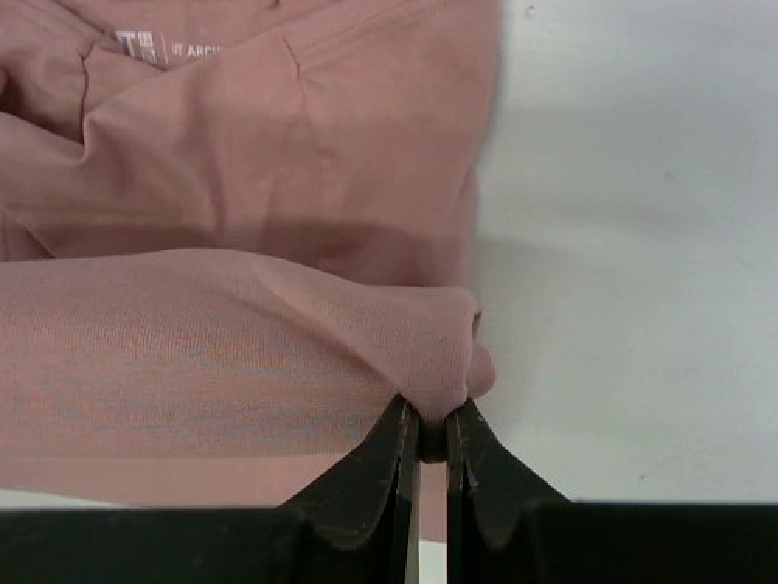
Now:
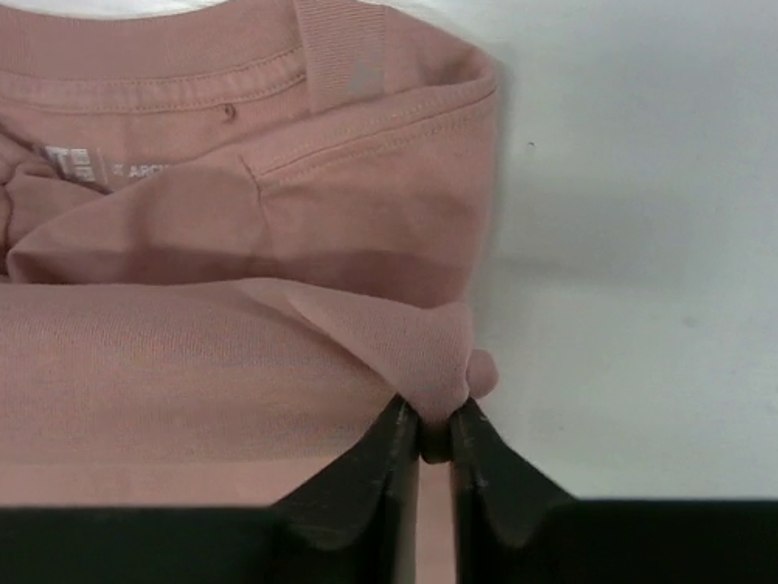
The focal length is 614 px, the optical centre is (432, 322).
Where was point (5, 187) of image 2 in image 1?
[84, 61]
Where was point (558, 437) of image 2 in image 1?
[557, 297]
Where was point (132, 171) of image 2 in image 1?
[190, 51]
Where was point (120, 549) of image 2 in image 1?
on the gripper
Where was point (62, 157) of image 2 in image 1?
[130, 40]
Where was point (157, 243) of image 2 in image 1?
[211, 110]
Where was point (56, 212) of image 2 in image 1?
[125, 85]
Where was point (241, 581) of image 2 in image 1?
on the gripper
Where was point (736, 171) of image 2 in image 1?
[707, 47]
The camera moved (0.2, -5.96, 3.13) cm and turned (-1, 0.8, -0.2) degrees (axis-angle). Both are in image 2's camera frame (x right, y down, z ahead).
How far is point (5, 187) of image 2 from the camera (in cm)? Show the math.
Same point in image 1: (84, 61)
Lens distortion: small
With the camera's turn undone = (84, 61) rotated by (1, -0.8, 0.2) degrees = (71, 45)
Shift in y = 45 - 187 = -142 px
Pixels from centre = 45 - 322 = -277 px
Depth = (focal length * move down - pixels from centre * move ahead) / shift = (614 * (-5.96) - (-277) * 3.13) / (-142) = (-3659.44 - (-867.01)) / (-142) = -2792.43 / (-142) = 19.7 cm
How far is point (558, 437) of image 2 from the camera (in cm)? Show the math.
Same point in image 1: (557, 297)
Lens distortion: small
With the camera's turn undone = (557, 297) rotated by (1, -0.8, 0.2) degrees = (548, 287)
Shift in y = 287 - 437 = -150 px
Pixels from centre = 287 - 322 = -35 px
Depth = (focal length * move down - pixels from centre * move ahead) / shift = (614 * (-5.96) - (-35) * 3.13) / (-150) = (-3659.44 - (-109.55)) / (-150) = -3549.89 / (-150) = 23.7 cm
